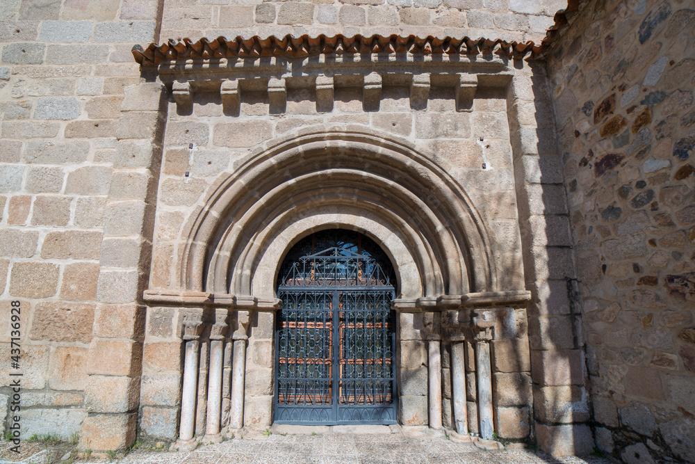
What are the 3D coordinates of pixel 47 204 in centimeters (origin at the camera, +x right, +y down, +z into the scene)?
(-300, -28, 356)

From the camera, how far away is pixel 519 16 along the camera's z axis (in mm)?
4047

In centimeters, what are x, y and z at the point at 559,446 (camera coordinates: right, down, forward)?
(177, 179, 297)

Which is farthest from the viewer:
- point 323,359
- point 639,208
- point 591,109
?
point 323,359

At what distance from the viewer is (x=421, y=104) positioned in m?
3.83

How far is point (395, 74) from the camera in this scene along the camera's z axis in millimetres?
3699

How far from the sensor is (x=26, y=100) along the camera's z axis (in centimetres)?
379

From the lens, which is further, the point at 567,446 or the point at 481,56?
the point at 481,56

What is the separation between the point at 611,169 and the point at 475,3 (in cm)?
249

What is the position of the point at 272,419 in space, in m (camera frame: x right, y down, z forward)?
(-0.77, 1.92, 3.65)

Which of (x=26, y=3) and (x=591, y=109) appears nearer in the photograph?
(x=591, y=109)

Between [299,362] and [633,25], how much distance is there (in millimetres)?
4295

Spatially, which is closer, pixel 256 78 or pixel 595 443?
pixel 595 443

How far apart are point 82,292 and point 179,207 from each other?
119 cm

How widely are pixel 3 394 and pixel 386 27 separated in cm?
527

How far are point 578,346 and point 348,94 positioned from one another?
3.28 metres

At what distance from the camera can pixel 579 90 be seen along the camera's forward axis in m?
3.31

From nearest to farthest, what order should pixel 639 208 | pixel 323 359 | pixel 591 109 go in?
1. pixel 639 208
2. pixel 591 109
3. pixel 323 359

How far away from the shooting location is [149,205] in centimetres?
347

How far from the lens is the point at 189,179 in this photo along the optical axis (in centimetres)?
365

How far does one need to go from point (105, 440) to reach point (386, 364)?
2648mm

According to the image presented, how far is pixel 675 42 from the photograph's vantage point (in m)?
2.43

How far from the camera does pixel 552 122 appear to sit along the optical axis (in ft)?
11.8
